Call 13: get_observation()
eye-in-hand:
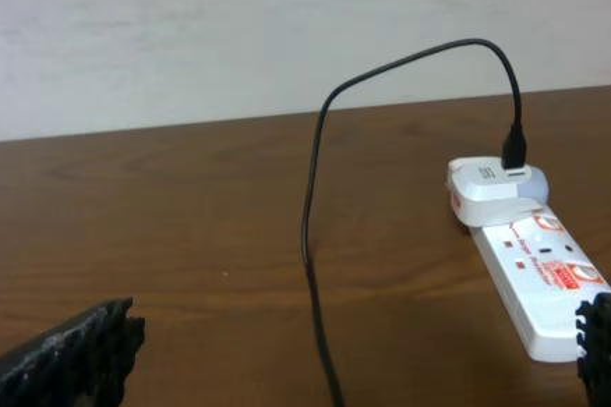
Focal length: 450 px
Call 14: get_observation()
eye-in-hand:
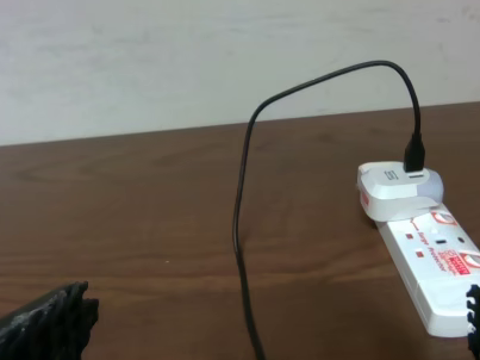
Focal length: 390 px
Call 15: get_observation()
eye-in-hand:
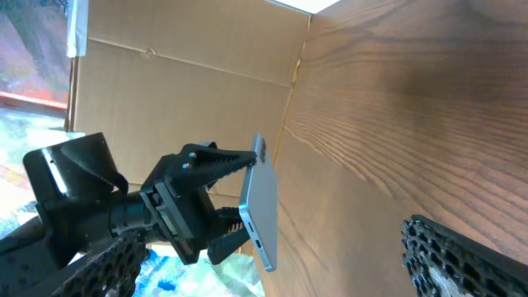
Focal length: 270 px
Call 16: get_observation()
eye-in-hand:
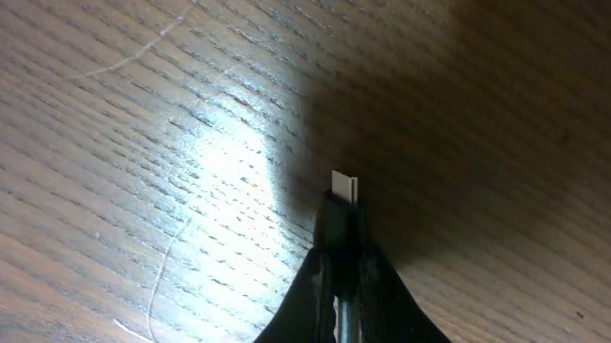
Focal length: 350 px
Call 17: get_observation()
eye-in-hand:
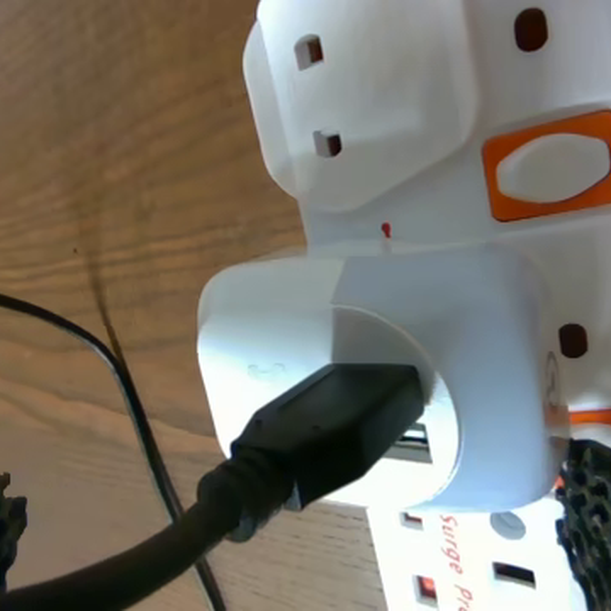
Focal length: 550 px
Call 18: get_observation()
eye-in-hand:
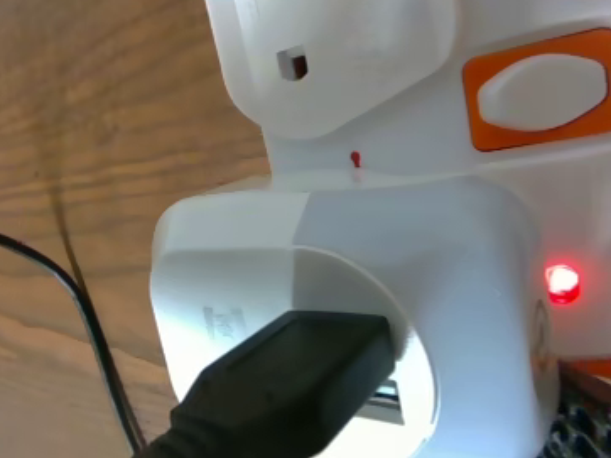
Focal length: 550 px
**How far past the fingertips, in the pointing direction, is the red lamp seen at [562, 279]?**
6 mm

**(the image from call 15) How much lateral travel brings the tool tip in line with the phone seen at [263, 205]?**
1 mm to the right

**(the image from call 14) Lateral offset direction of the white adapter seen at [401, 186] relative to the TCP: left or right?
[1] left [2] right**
2

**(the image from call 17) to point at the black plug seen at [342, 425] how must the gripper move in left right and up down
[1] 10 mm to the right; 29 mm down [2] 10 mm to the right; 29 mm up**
2

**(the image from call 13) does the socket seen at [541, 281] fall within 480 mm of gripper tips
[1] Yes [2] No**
1

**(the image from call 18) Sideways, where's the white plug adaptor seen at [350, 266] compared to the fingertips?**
17 mm to the right

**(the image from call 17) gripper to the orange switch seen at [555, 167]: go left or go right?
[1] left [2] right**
2

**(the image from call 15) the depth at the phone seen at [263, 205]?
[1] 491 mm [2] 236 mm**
2

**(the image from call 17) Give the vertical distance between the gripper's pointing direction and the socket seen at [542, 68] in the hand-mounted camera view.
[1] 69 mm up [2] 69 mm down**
1

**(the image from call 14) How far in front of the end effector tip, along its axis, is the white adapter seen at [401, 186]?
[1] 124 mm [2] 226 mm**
2

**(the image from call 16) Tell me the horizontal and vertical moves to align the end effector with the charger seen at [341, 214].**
2 mm to the right; 19 mm up

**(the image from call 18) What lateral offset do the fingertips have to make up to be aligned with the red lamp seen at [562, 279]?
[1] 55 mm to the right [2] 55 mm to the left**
1

